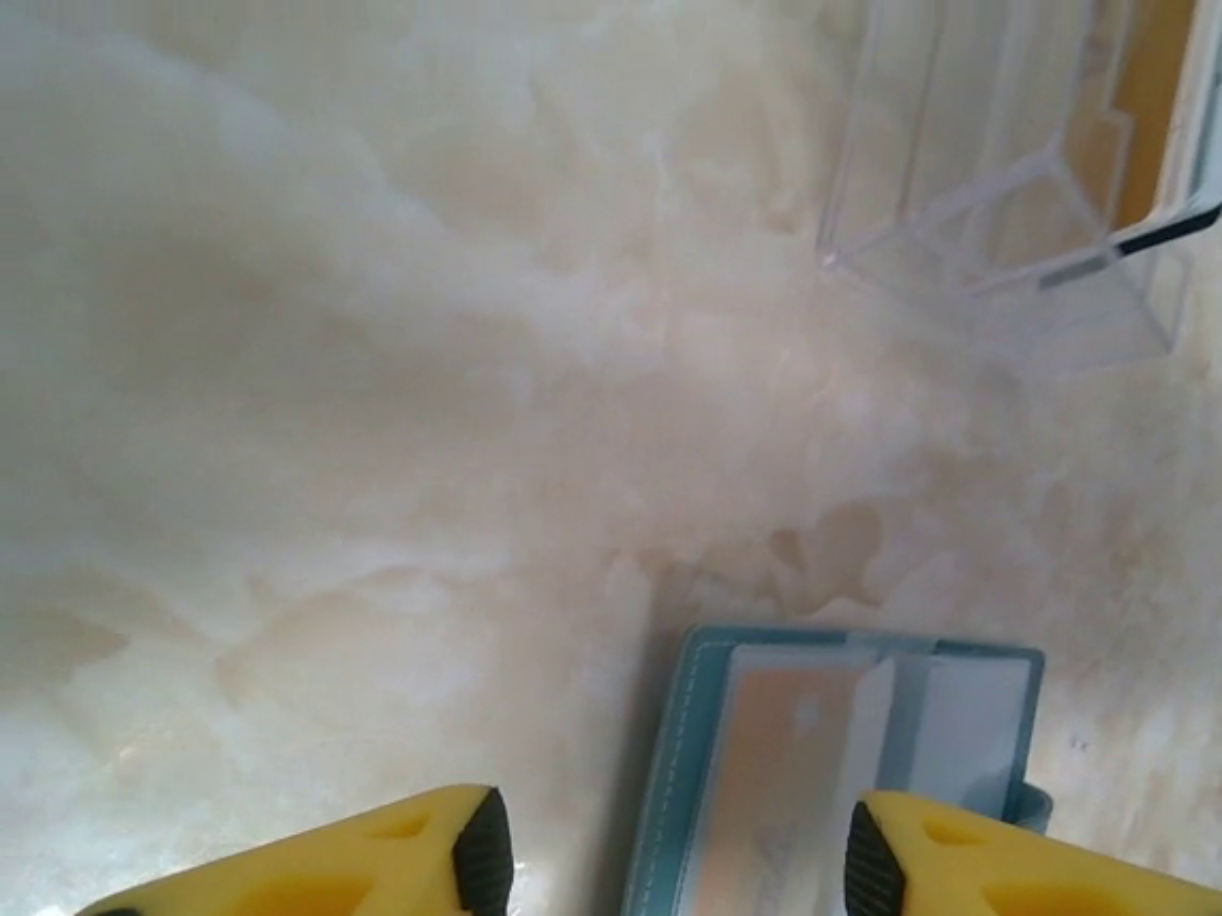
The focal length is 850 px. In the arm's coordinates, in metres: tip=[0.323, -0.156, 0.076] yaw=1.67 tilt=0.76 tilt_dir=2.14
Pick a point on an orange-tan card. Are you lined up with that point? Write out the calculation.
Orange-tan card: at (1165, 97)
Where the gripper would land if lowered vertically: (432, 683)
Offset right in the image ≈ 0.109 m
Offset up in the image ≈ 0.101 m
Image right, in the arm's axes = (cos(yaw), sin(yaw)) = (cos(1.67), sin(1.67)) = (-0.099, 0.995)
Image up, in the arm's axes = (-sin(yaw), cos(yaw)) = (-0.995, -0.099)
Move = offset right * image right + offset up * image up = 0.109 * (-0.099, 0.995) + 0.101 * (-0.995, -0.099) = (-0.111, 0.098) m
Target = tip + move = (0.323, -0.156) + (-0.111, 0.098) = (0.212, -0.058) m
Distance to move = sqrt((-0.111)^2 + 0.098^2) = 0.148 m
Lined up (within 0.02 m)? 0.148 >= 0.02, so no
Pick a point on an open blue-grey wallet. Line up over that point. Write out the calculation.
Open blue-grey wallet: at (825, 835)
Where the gripper would land if lowered vertically: (432, 683)
Offset right in the image ≈ 0.091 m
Offset up in the image ≈ -0.054 m
Image right, in the arm's axes = (cos(yaw), sin(yaw)) = (cos(1.67), sin(1.67)) = (-0.099, 0.995)
Image up, in the arm's axes = (-sin(yaw), cos(yaw)) = (-0.995, -0.099)
Move = offset right * image right + offset up * image up = 0.091 * (-0.099, 0.995) + (-0.054) * (-0.995, -0.099) = (0.045, 0.096) m
Target = tip + move = (0.323, -0.156) + (0.045, 0.096) = (0.368, -0.060) m
Distance to move = sqrt(0.045^2 + 0.096^2) = 0.106 m
Already lined up (within 0.02 m)? 0.106 >= 0.02, so no
